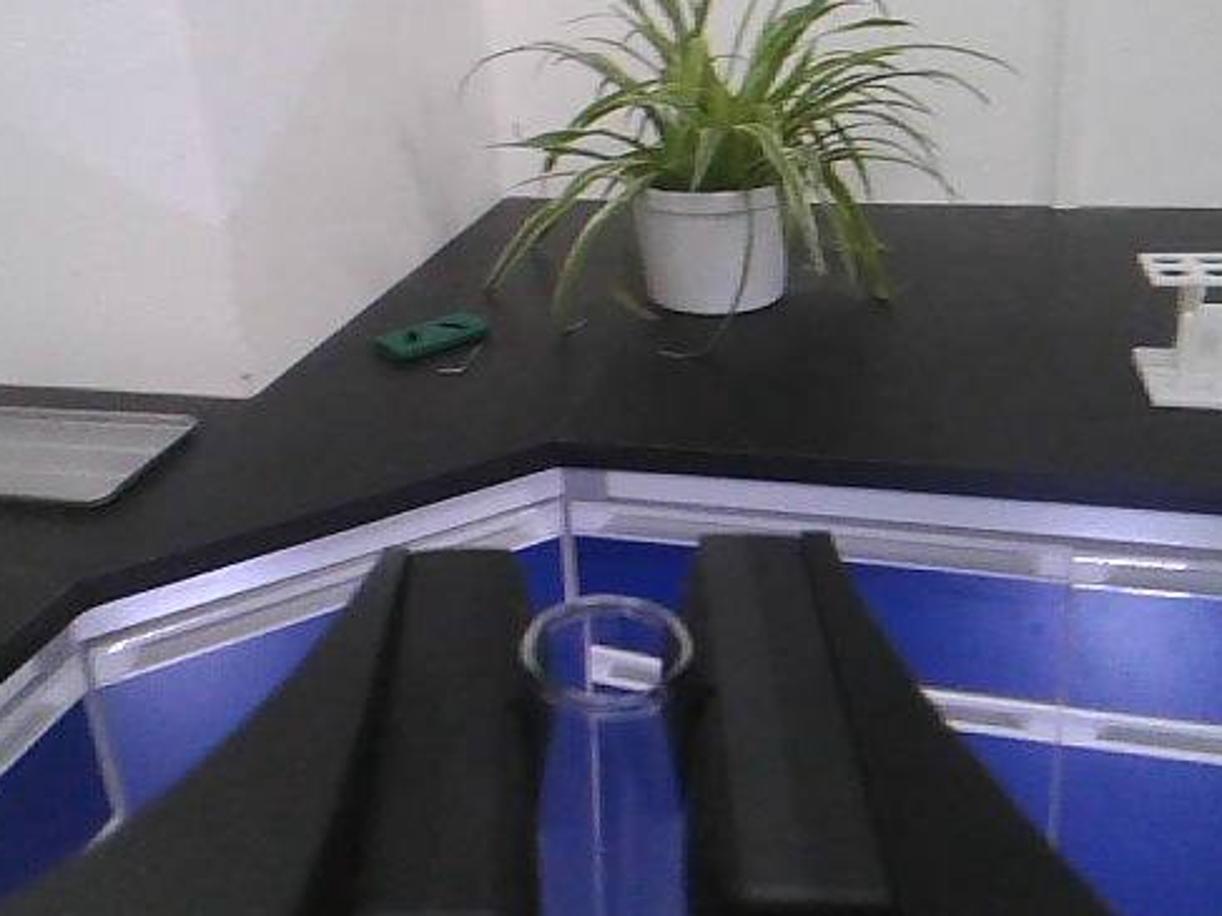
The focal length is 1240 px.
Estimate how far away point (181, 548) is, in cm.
86.3
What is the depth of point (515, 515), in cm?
100.6
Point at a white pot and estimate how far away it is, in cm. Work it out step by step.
Location: (708, 244)
Opposite edges: (641, 252), (784, 252)
Span in the image = 784 − 641 = 143 px
Real span ≈ 14.1 cm
Distance = focal length × real span ÷ span in the image = 1240 × 14.1 ÷ 143 = 122.3 cm
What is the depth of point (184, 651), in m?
0.903
